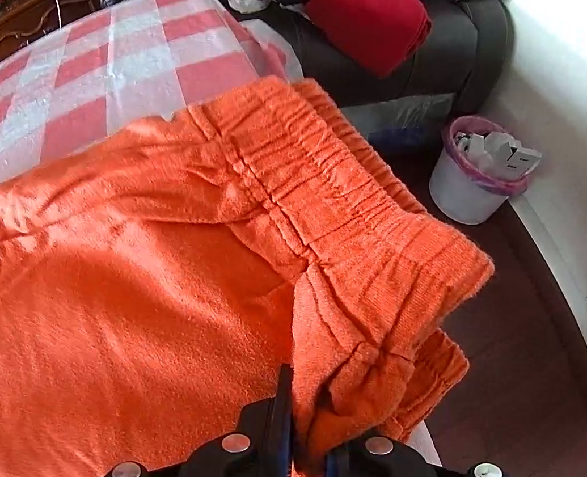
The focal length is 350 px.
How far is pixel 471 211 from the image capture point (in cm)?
80.1

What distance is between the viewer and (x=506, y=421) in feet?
2.06

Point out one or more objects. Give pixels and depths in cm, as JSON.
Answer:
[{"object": "elastic waistband", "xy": [338, 198], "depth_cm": 13.9}, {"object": "orange fleece pants", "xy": [88, 312], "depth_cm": 13.1}, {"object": "white waste bin", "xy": [477, 175], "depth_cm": 69.0}, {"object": "pink-and-white checked cloth", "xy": [88, 62], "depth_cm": 25.8}]

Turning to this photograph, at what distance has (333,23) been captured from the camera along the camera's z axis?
49.8cm

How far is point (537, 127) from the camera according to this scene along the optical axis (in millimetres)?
695

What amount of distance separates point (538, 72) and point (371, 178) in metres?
0.83

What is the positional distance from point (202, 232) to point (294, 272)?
0.04m

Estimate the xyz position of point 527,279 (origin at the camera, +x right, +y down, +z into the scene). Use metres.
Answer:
(0.633, 0.089, 0.799)

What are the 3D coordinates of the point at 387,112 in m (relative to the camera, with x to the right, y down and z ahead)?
(0.202, -0.285, 0.723)

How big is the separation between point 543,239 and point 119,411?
3.284 ft

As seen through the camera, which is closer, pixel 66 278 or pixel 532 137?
pixel 66 278

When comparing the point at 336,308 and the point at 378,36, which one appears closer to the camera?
the point at 336,308

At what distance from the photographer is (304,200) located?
0.14 m

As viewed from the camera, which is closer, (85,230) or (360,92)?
(85,230)

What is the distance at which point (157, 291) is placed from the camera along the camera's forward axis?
5.26 inches

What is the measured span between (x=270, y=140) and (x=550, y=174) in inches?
34.06

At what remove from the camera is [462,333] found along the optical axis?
731mm

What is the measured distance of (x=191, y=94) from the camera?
0.22 meters
